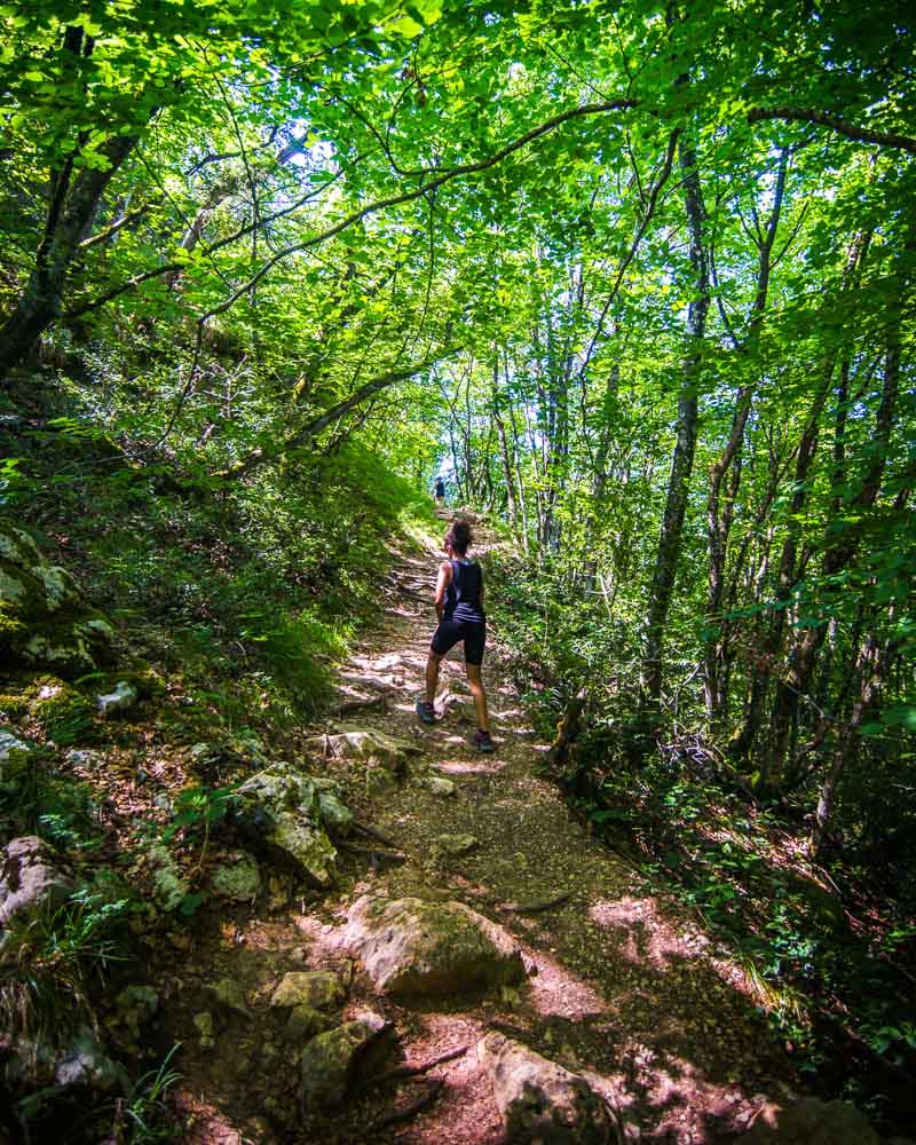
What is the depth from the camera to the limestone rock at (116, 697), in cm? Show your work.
Opposite edges: (98, 710), (134, 687)
Physical size parallel to the image plane ≈ 28.0 cm
Size in the image = √((134 − 98)² + (710 − 687)²) = 43 px
Focal length ≈ 500 px
Depth = focal length × physical size / size in the image = 500 × 28.0 / 43 = 325.6 cm
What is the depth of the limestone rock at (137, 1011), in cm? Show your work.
Opposite edges: (137, 984), (137, 1037)
Physical size parallel to the image plane ≈ 21.3 cm
Size in the image = 1037 − 984 = 53 px
Depth = focal length × physical size / size in the image = 500 × 21.3 / 53 = 200.9 cm
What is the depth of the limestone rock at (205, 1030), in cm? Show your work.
Opposite edges: (200, 1012), (210, 1048)
Physical size parallel to the image plane ≈ 16.3 cm
Size in the image = √((210 − 200)² + (1048 − 1012)²) = 37 px
Depth = focal length × physical size / size in the image = 500 × 16.3 / 37 = 220.3 cm
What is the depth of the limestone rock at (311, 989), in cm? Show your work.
Opposite edges: (272, 992), (344, 992)
Physical size parallel to the image plane ≈ 35.6 cm
Size in the image = 344 − 272 = 72 px
Depth = focal length × physical size / size in the image = 500 × 35.6 / 72 = 247.2 cm
